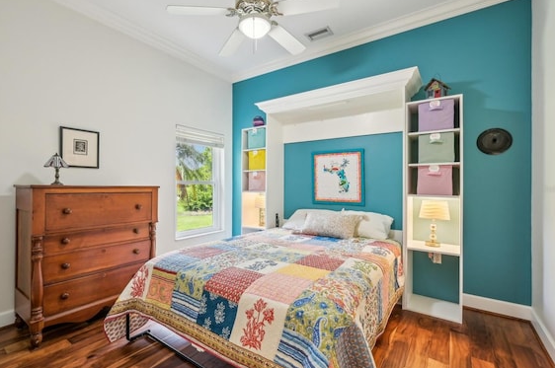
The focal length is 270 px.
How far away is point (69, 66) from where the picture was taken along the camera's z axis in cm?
243

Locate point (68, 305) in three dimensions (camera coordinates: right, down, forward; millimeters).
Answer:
(-1630, 947, 1976)

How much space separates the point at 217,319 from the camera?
1467 mm

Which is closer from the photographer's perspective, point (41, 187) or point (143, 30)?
point (41, 187)

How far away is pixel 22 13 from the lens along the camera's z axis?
216 cm

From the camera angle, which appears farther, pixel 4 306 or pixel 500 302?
pixel 500 302

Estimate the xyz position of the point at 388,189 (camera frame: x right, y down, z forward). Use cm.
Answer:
(123, 7, 306)

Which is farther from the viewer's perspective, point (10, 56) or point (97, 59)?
point (97, 59)

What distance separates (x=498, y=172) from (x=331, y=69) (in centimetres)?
206

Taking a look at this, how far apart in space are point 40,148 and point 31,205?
716 millimetres

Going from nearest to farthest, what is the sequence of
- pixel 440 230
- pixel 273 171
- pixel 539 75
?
pixel 539 75 → pixel 440 230 → pixel 273 171

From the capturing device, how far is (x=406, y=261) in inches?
104

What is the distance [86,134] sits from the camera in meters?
2.54

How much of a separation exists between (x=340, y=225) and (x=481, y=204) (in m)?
1.29

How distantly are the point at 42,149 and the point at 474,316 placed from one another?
13.5 feet

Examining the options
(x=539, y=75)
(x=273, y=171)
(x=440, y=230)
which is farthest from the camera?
(x=273, y=171)

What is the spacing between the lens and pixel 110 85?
2746 millimetres

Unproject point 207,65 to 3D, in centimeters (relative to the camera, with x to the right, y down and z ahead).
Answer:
(-100, -168, 379)

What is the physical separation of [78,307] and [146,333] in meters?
0.59

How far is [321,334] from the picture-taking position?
1157 millimetres

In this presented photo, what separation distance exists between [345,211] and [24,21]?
349cm

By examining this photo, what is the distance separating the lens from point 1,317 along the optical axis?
2038 mm

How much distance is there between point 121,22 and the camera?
2.78 metres
